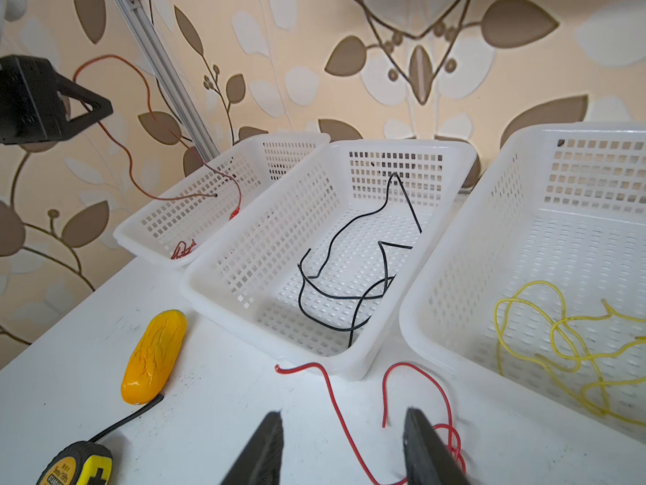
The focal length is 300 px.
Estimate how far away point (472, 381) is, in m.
0.19
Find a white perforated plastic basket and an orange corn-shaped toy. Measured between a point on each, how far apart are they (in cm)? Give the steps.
White perforated plastic basket: at (242, 279), depth ≈ 41.4 cm
Orange corn-shaped toy: at (148, 369), depth ≈ 36.3 cm
Gap in the image plane ≈ 14.0 cm
Depth gap = 41.4 - 36.3 = 5.1 cm
Distance = √(gap in the image plane² + depth gap²) = √(14.0² + 5.1²) = 14.9 cm
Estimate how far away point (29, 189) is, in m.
0.55
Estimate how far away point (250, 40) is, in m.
0.55
